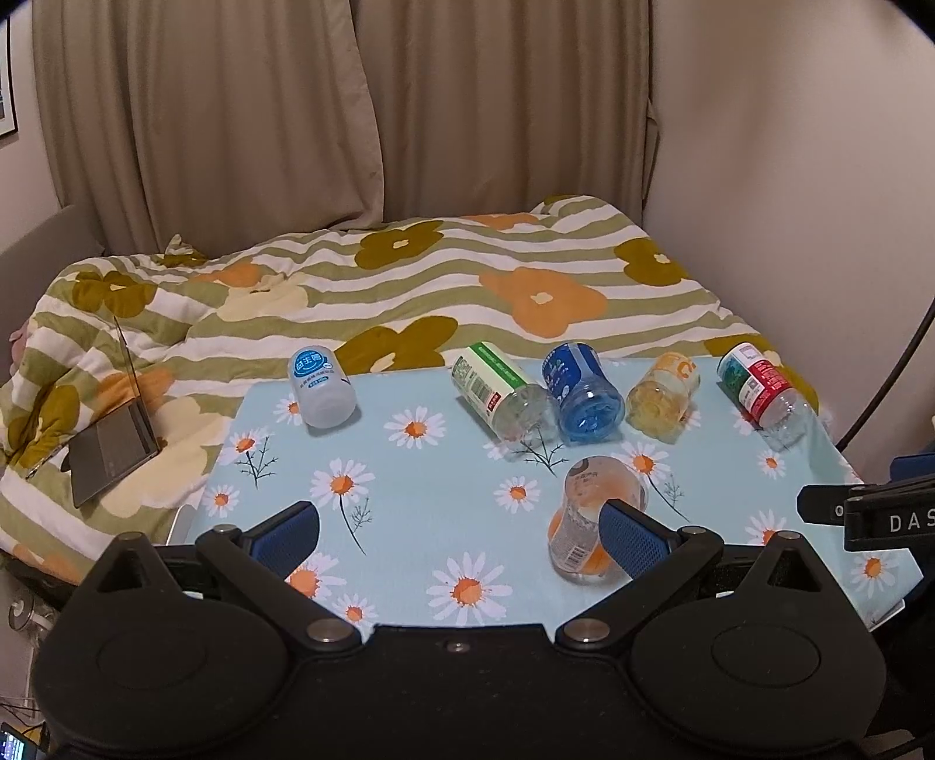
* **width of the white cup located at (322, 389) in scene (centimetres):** 5.6
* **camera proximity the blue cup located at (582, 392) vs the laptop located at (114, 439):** blue cup
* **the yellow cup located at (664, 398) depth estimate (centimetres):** 38.5
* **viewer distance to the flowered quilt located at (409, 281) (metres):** 1.009
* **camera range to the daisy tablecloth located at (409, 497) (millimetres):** 376
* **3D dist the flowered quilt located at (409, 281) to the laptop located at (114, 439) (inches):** 29.9
